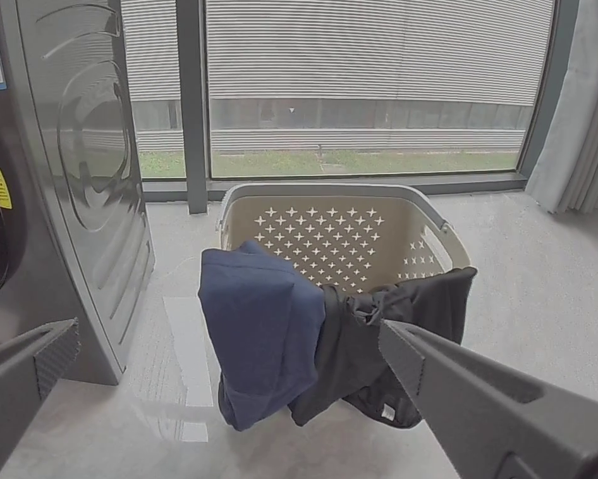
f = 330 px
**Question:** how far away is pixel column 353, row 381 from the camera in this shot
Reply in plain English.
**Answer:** 48.6 cm.

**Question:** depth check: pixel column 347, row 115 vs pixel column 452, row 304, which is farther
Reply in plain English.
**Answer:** It's pixel column 347, row 115.

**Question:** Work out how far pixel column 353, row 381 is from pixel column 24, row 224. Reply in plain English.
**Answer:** The distance is about 49.3 cm.

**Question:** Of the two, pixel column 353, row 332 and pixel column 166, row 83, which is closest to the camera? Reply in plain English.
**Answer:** Pixel column 353, row 332, by the look of it.

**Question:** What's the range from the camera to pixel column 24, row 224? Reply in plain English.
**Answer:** Around 31.9 cm.

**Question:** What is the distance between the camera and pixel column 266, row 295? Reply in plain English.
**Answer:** It's about 39.2 cm away.

